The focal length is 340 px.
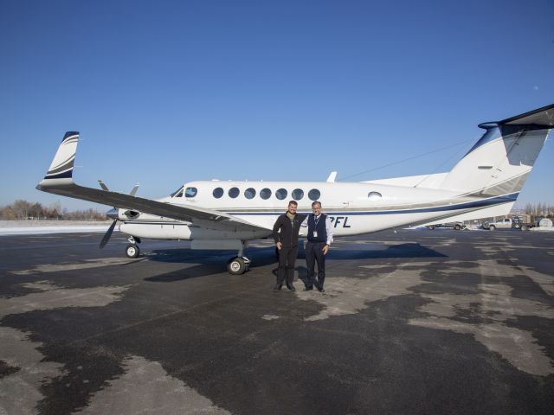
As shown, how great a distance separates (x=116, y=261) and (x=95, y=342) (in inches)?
362

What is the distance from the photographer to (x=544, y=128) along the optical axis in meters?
10.8

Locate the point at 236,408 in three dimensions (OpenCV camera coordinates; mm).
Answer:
(-364, 1818, 3115)

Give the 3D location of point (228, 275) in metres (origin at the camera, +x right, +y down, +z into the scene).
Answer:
(-1.49, 2.07, 10.49)

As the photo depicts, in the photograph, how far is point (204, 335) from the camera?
5105 mm

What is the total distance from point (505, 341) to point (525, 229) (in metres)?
60.4

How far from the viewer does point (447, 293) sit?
8.00m

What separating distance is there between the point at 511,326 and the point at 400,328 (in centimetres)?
183

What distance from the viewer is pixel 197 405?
315 cm

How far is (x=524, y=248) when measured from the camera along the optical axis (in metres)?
19.8

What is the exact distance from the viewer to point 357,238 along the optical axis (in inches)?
1211

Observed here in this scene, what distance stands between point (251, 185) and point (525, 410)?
10.2 metres

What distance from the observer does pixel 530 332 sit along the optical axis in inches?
207

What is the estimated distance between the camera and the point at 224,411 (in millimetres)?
3064

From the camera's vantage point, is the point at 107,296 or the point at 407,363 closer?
the point at 407,363

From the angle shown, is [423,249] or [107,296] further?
[423,249]

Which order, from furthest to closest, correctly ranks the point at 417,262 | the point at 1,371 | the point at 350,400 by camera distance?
the point at 417,262
the point at 1,371
the point at 350,400

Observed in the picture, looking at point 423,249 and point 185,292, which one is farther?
point 423,249

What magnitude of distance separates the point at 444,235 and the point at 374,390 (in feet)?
118

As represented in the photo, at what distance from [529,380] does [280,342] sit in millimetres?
2877

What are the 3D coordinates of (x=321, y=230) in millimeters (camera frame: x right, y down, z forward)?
(1044, 537, 8078)

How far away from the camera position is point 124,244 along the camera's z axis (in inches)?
856

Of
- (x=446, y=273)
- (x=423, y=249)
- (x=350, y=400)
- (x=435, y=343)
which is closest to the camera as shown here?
(x=350, y=400)
